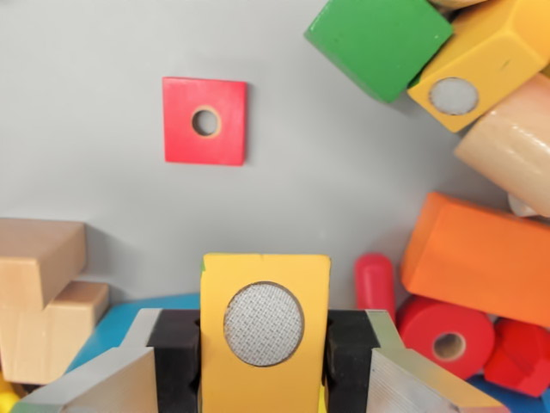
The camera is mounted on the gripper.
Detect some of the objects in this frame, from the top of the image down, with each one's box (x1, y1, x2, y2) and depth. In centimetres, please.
green block: [305, 0, 452, 102]; 15.5 cm
natural wooden block: [455, 74, 550, 217]; 15.9 cm
red square block: [162, 77, 247, 166]; 18.4 cm
orange block: [401, 193, 550, 326]; 19.3 cm
natural wooden block: [0, 219, 86, 311]; 16.8 cm
natural wooden block: [0, 281, 108, 385]; 20.1 cm
blue block: [67, 293, 199, 373]; 19.5 cm
red square block: [485, 320, 550, 397]; 20.4 cm

